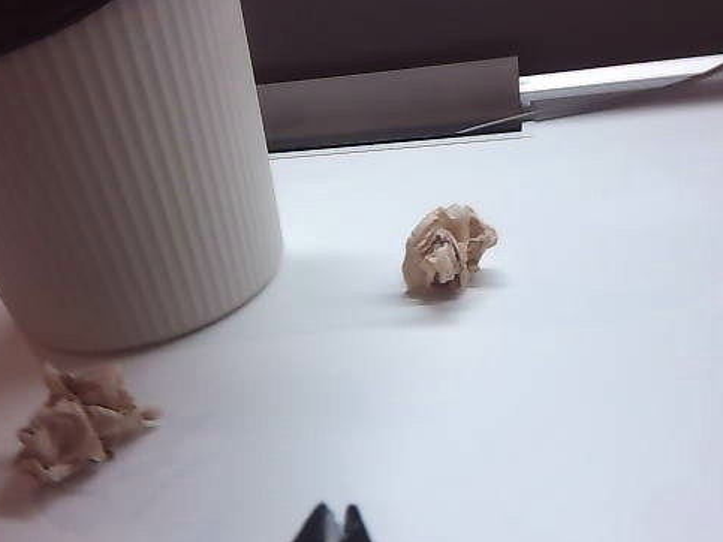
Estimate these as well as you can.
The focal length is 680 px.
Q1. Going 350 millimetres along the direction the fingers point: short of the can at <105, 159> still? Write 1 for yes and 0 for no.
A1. 0

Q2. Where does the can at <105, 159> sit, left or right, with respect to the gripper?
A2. Left

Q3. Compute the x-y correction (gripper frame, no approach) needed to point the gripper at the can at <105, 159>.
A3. 153 millimetres left; 70 millimetres down

